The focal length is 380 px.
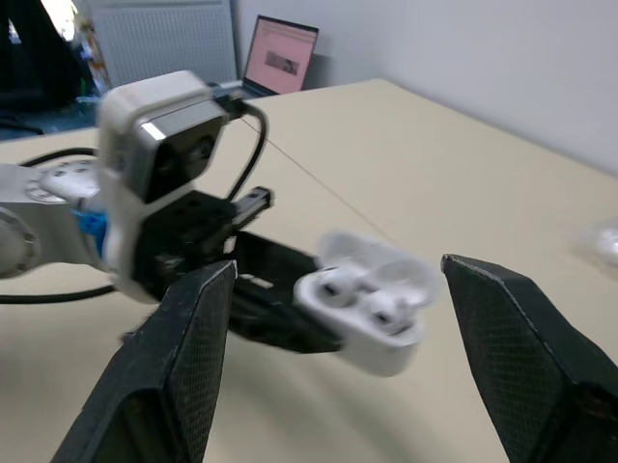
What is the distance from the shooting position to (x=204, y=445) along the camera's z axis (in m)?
0.073

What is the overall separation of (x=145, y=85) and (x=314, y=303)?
0.106m

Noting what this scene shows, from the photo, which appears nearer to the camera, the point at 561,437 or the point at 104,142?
the point at 561,437

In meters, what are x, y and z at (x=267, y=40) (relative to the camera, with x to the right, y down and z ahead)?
(-0.119, -0.557, 1.068)

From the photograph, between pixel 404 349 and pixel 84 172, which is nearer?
pixel 404 349

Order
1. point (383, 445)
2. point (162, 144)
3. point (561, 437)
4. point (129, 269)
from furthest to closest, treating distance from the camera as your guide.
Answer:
point (383, 445), point (129, 269), point (162, 144), point (561, 437)

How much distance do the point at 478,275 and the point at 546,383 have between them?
0.028 metres

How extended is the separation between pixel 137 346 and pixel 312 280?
3.90 inches

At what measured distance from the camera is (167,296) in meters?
0.076

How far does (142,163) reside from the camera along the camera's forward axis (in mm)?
140

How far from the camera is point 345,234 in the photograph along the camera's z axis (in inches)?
6.49

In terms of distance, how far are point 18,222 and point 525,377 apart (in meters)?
0.249

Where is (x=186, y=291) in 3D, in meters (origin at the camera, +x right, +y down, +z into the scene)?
(-0.025, 0.012, 0.077)

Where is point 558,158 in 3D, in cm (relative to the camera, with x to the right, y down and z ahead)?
(39.3, -11.9, 58.4)

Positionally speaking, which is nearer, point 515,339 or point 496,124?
point 515,339

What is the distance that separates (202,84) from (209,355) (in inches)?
4.66

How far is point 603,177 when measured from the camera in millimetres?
542

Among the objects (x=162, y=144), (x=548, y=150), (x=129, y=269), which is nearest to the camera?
(x=162, y=144)

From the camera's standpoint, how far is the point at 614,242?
15.21 inches

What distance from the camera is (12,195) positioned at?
0.674ft

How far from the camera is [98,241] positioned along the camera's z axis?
19.1cm

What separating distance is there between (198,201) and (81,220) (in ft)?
0.221

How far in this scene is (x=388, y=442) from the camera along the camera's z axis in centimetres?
24.1
